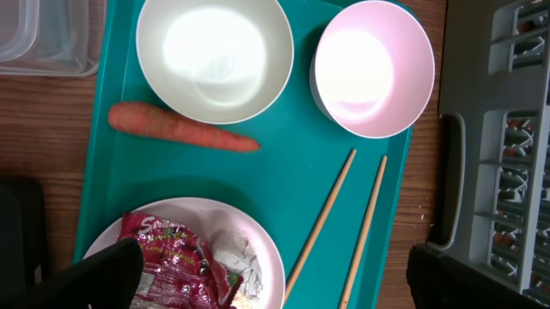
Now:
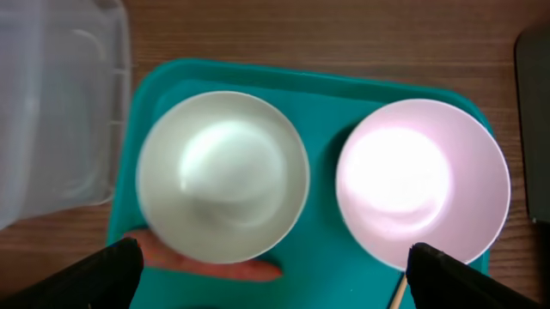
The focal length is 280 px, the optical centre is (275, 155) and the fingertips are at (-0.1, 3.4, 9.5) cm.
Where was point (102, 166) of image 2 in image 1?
[80, 38]
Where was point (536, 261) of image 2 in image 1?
[438, 145]
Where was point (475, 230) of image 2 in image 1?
[407, 112]
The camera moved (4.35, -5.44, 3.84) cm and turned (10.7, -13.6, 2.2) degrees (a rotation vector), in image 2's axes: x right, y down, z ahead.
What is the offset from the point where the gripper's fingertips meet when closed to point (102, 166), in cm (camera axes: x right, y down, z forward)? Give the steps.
In image 1: (80, 38)
Lens distortion: small
Without the rotation = (80, 38) rotated by (-10.7, 13.6, -2.2) degrees = (170, 111)
Disparity in x = 170 - 102 = 68 px
Pixels from centre = 170 - 275 = -105 px
Depth = (focal length × move right - pixels from centre × move ahead) / disparity = (280 × 4.35 - (-105) × 3.84) / 68 = (1218 - (-403.2)) / 68 = 1621.2 / 68 = 23.8 cm
Right of the camera ≈ -14.9 cm
Down from the camera ≈ 1.0 cm
Offset = (right, down, depth) - fingertips = (-14.9, 1.0, 23.8) - (-0.1, 3.4, 9.5) = (-14.8, -2.4, 14.3) cm
Is that point where the fingertips would close? no
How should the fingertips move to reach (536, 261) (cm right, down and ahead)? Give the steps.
In image 1: (438, 145)
Lens distortion: small
Without the rotation = (438, 145) rotated by (-10.7, 13.6, -2.2) degrees = (546, 192)
Disparity in y = 192 - 261 = -69 px
Pixels from centre = 192 - 155 = 37 px
Depth = (focal length × move down - pixels from centre × move ahead) / disparity = (280 × (-5.44) - 37 × 3.84) / (-69) = (-1523.2 - 142.08) / (-69) = -1665.28 / (-69) = 24.1 cm
Right of the camera ≈ 22.7 cm
Down from the camera ≈ 9.3 cm
Offset = (right, down, depth) - fingertips = (22.7, 9.3, 24.1) - (-0.1, 3.4, 9.5) = (22.8, 5.9, 14.6) cm
Is that point where the fingertips would close? no
